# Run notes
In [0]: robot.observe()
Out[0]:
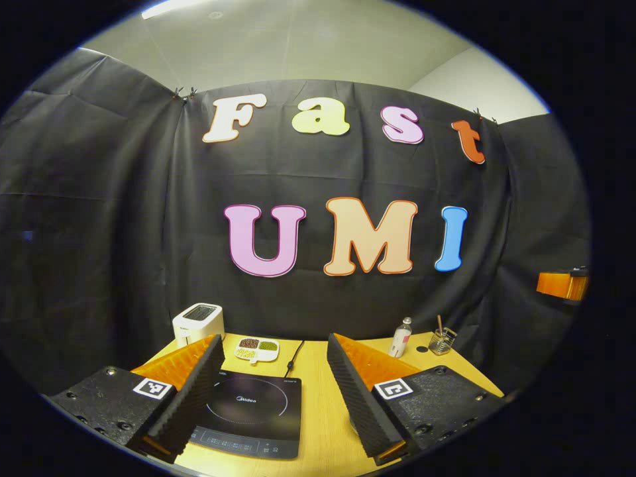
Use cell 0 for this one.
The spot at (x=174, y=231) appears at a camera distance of 0.701 meters.
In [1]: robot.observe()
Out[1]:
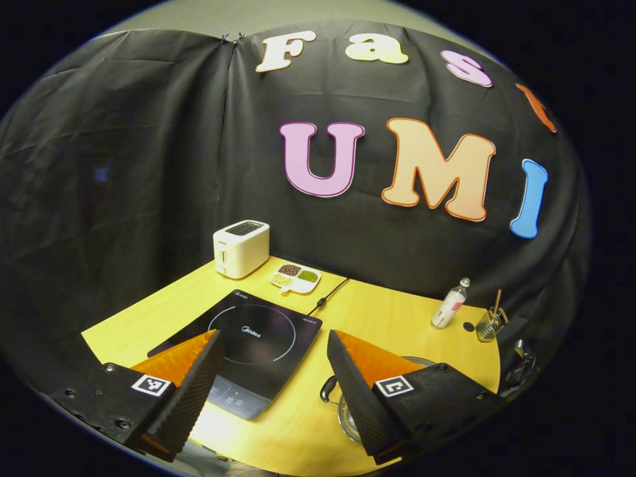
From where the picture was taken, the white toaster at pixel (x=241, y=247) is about 0.606 meters away.
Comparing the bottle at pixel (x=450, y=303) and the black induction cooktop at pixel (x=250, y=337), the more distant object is the bottle.
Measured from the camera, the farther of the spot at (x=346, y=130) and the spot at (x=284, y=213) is the spot at (x=284, y=213).
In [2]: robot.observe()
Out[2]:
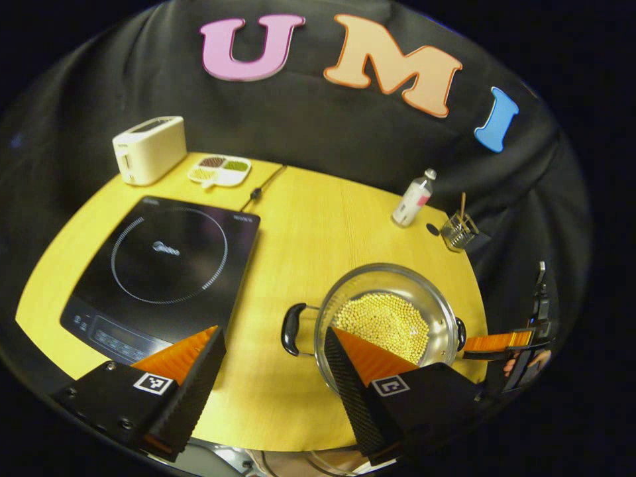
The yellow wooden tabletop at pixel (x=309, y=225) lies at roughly 0.449 meters from the camera.
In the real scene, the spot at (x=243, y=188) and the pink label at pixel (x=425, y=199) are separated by 0.447 meters, point to point.
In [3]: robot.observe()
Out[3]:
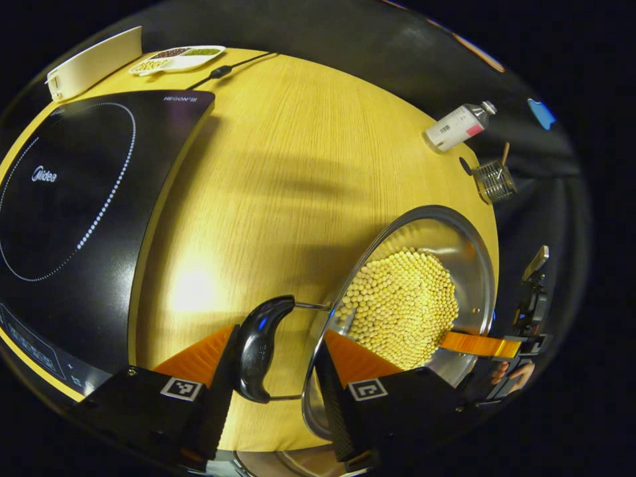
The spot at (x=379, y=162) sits 0.241 meters from the camera.
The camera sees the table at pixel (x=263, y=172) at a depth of 0.182 meters.
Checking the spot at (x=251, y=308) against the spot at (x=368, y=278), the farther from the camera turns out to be the spot at (x=368, y=278).
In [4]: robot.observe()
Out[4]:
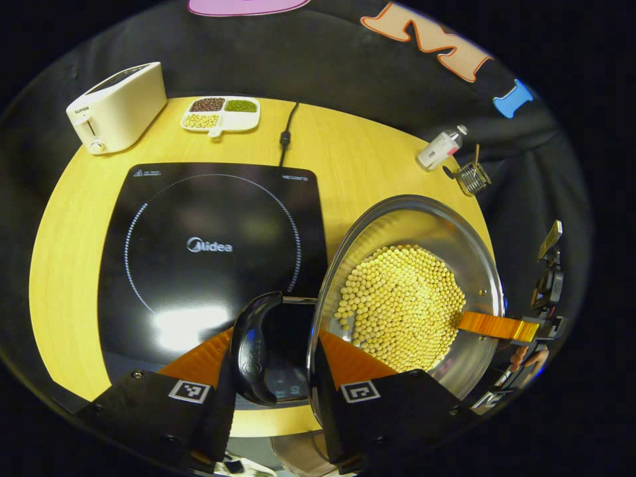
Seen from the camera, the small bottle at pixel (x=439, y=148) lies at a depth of 0.406 meters.
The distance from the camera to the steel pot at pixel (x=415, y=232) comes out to 0.230 meters.
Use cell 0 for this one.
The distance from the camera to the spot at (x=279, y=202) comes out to 0.719 meters.
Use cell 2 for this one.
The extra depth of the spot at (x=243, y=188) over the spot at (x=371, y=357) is 0.375 meters.
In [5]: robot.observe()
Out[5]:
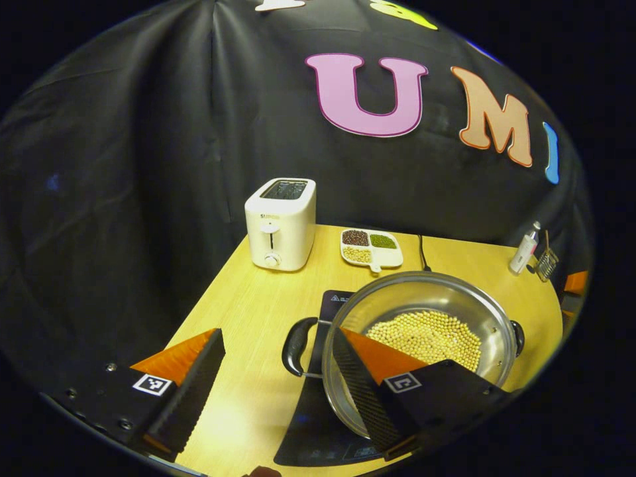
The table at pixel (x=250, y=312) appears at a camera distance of 0.332 meters.
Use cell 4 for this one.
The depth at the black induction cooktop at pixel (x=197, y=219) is 0.201 meters.
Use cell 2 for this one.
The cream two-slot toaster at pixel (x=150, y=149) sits 0.336 meters from the camera.
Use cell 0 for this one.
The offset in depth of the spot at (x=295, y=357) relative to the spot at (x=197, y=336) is 0.123 meters.
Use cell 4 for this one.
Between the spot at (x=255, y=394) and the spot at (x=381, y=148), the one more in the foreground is the spot at (x=255, y=394).
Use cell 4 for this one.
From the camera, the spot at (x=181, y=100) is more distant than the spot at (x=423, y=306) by 0.087 meters.
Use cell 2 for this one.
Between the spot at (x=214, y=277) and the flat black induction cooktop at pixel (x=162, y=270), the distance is 0.081 meters.
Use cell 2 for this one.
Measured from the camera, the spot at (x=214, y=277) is 0.254 meters away.
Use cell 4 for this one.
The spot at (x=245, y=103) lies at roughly 0.349 meters from the camera.
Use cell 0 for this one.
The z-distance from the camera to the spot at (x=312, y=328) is 0.751 meters.
